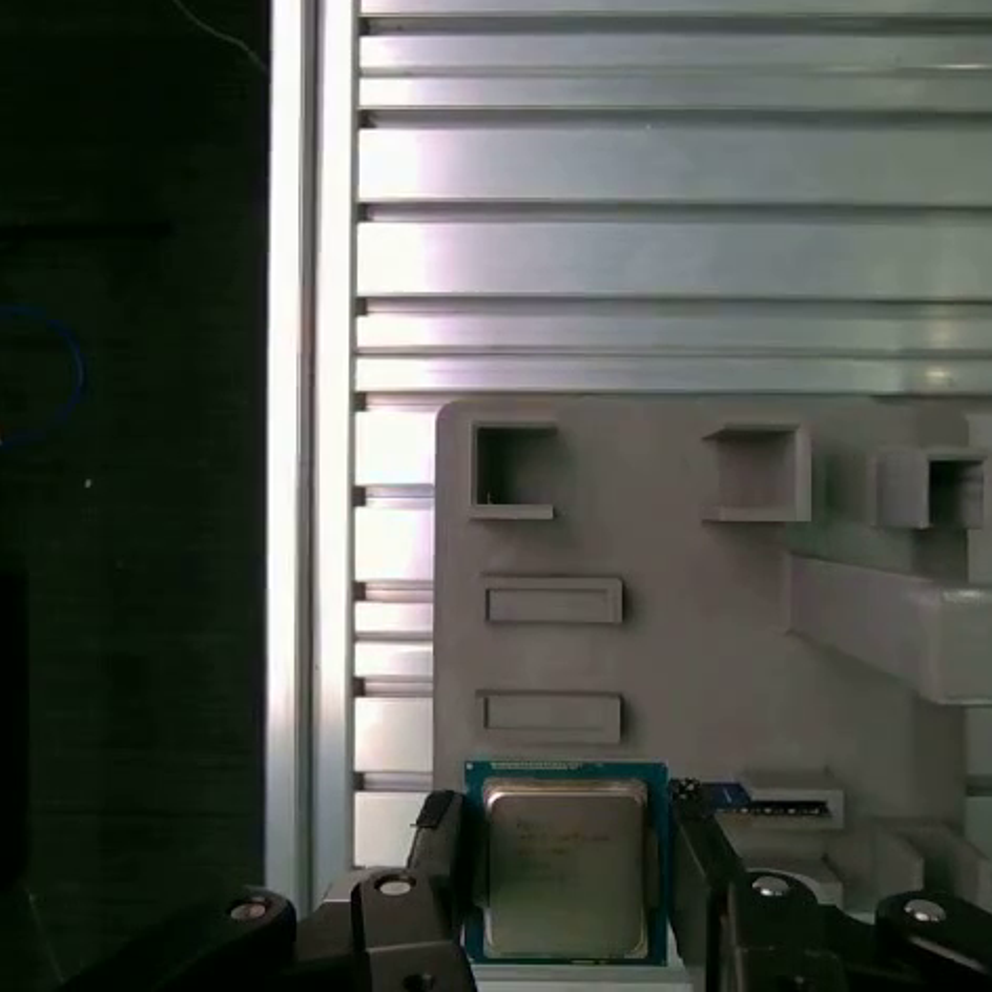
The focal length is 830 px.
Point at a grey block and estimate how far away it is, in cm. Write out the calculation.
Position in the image: (963, 644)
Edge pixels: (905, 683), (921, 579)
Size in the image = √((921 - 905)² + (683 - 579)²) = 105 px
True size ≈ 2.7 cm
Depth = focal length × true size / size in the image = 830 × 2.7 / 105 = 21.3 cm
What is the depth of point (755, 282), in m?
0.347
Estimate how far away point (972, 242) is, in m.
0.345
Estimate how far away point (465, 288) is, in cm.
34.9
